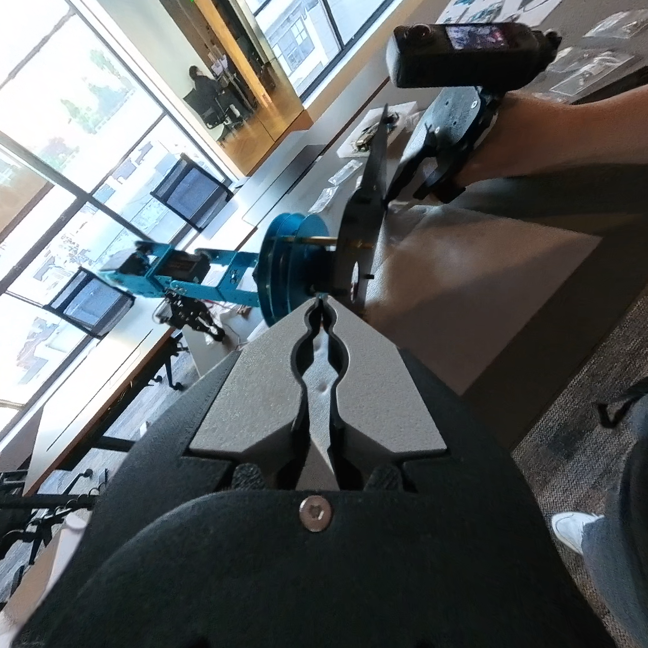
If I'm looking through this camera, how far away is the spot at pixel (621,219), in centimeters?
Maybe 23 cm.
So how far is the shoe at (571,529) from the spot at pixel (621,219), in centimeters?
100 cm
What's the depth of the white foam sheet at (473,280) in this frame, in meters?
The white foam sheet at (473,280) sits about 0.28 m away.
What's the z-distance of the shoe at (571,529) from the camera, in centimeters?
It's about 79 cm away.
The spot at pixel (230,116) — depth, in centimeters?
The depth is 267 cm.
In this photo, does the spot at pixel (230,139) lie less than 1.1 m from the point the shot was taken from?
no
